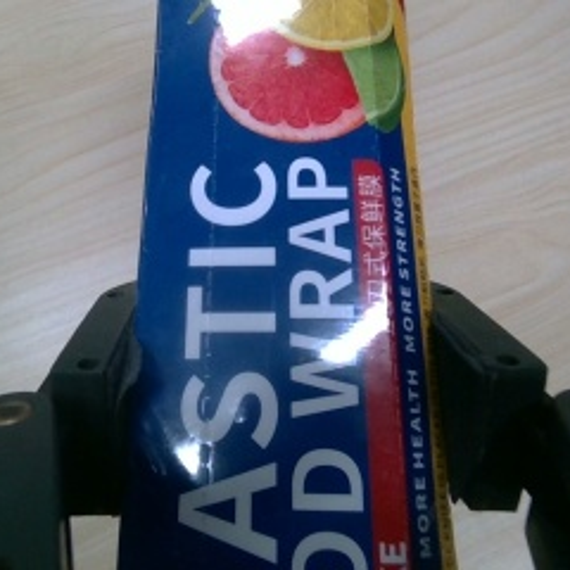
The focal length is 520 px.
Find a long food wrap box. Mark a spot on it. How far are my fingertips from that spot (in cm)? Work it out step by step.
Where the fingertips would meet: at (272, 314), depth ≈ 11.2 cm
Long food wrap box: at (286, 469), depth ≈ 7.5 cm
Ahead = object depth - fingertip depth = 7.5 - 11.2 = -3.7 cm
Right of the fingertips ≈ -0.1 cm
Down from the fingertips ≈ 2.0 cm
Total distance = √(ahead² + right² + down²) = √((-3.7)² + (-0.1)² + 2.0²) = 4.2 cm
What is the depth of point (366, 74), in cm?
9.4
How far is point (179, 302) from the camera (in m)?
0.085
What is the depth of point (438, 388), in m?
0.080
